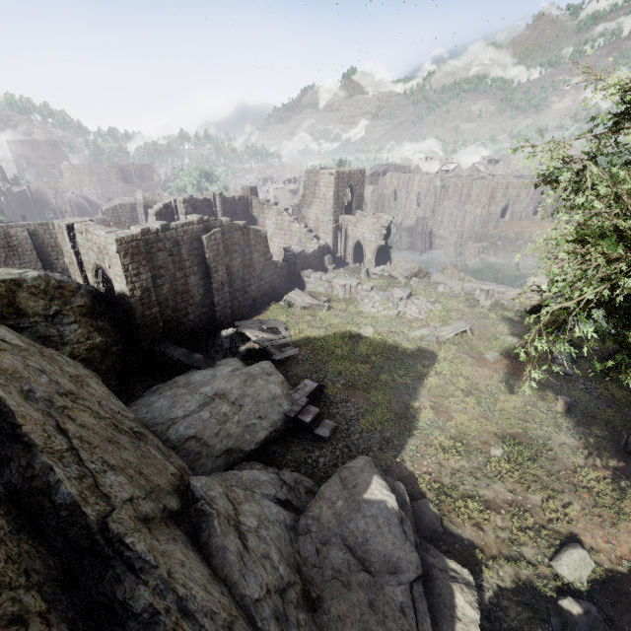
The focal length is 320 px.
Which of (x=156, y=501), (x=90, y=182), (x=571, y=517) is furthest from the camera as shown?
(x=90, y=182)

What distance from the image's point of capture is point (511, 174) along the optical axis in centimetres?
7900

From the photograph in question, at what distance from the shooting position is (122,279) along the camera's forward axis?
15.5 meters

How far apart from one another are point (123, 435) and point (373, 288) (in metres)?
20.5

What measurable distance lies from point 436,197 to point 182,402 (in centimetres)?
5761

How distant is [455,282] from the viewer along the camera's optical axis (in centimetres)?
2973

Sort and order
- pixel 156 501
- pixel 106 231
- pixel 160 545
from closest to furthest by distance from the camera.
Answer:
pixel 160 545
pixel 156 501
pixel 106 231

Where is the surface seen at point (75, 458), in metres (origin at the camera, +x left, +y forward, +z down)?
(4.32, 5.68, 2.58)

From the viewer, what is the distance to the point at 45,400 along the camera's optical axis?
22.4 feet

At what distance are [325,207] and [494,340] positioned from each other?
75.5 ft

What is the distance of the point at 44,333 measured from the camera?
38.8 feet

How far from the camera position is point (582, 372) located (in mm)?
15633

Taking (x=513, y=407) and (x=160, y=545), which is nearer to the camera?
(x=160, y=545)

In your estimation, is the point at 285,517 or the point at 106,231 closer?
the point at 285,517

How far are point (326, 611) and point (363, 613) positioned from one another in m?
0.71

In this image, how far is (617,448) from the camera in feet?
37.6

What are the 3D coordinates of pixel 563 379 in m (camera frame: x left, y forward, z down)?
(-11.87, 15.10, 3.04)

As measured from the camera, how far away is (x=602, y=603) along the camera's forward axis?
7.53 m

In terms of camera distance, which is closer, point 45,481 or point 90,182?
point 45,481

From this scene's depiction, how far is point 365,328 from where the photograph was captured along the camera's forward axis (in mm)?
20453

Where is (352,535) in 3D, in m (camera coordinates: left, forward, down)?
(-0.91, 7.77, 5.43)

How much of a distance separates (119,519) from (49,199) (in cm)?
9734

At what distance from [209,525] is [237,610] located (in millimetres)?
1810
